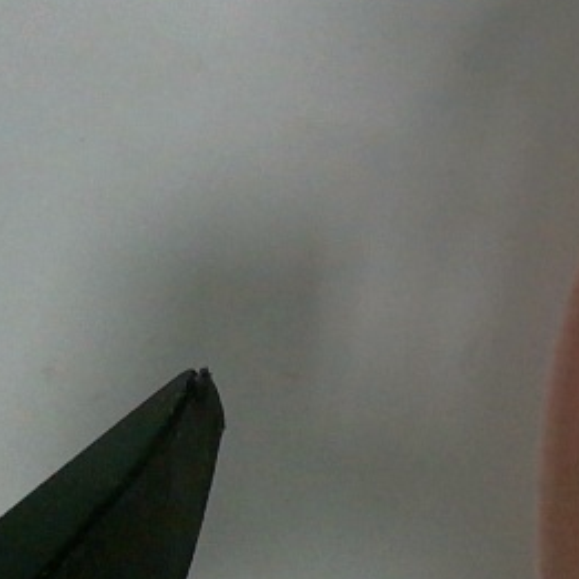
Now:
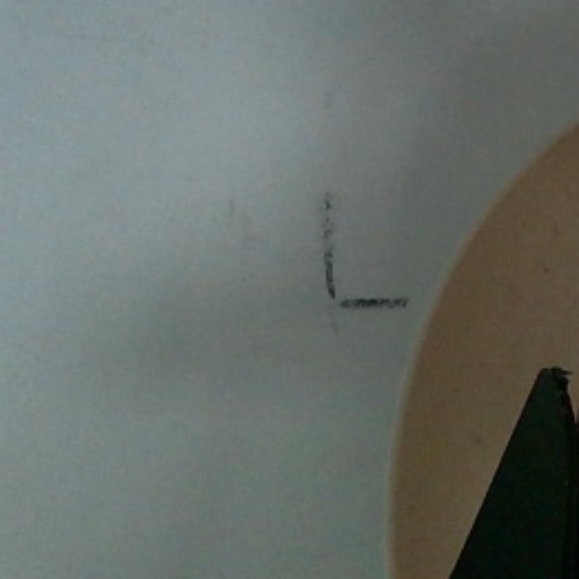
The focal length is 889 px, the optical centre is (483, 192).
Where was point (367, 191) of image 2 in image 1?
out of view
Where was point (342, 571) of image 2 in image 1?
out of view
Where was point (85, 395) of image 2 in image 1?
out of view
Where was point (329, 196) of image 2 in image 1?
out of view
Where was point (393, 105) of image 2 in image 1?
out of view
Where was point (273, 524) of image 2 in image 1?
out of view
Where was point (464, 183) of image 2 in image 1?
out of view
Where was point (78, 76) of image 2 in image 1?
out of view
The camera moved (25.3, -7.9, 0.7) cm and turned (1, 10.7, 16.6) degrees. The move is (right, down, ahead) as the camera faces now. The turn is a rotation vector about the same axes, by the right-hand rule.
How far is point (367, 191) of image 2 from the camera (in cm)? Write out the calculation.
In image 1: out of view, so can't triangulate
Depth ≈ 23.6 cm
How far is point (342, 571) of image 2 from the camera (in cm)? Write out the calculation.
In image 1: out of view, so can't triangulate
Depth ≈ 20.1 cm
